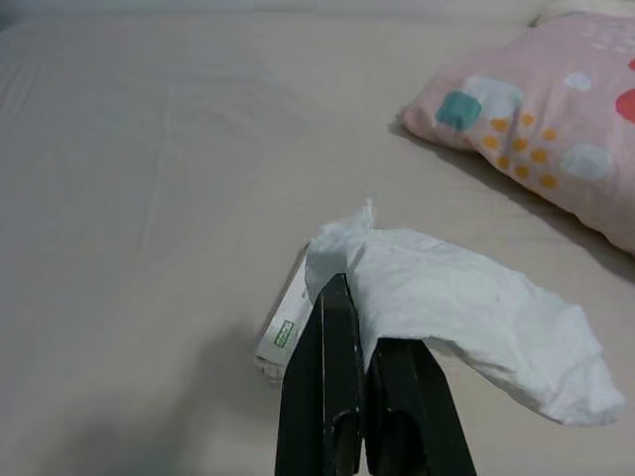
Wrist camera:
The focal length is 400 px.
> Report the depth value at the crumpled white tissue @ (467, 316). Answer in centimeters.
I'd estimate 8.3 cm.
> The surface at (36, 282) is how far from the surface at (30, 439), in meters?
Looks like 0.164 m.
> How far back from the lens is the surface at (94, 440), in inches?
About 13.1 in from the camera.
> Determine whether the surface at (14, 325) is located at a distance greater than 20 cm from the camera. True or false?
True.
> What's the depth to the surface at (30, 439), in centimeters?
33.4 cm, roughly.
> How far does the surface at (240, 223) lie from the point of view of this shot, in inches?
I'd say 18.1 in.
